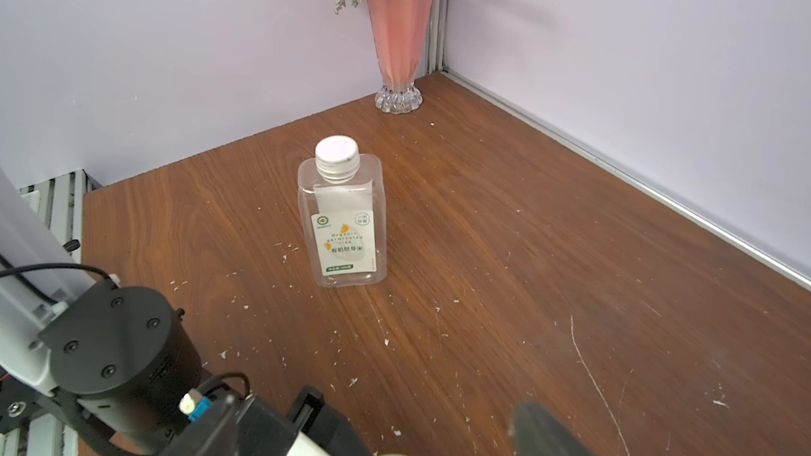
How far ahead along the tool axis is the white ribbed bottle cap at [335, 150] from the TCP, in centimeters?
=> Roughly 26.5 cm.
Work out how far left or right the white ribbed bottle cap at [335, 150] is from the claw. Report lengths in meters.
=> My estimate is 0.024 m to the left.
